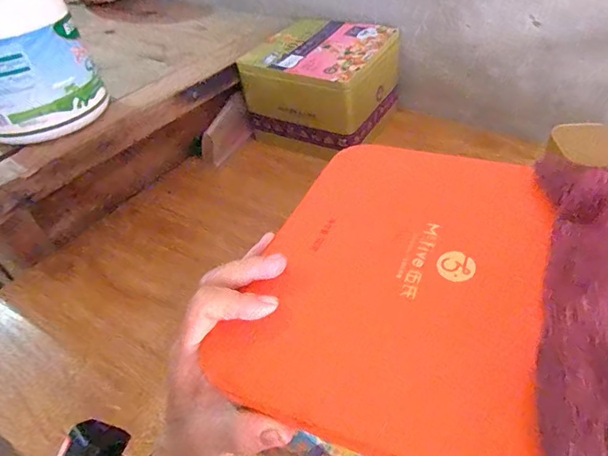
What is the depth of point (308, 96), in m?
0.623
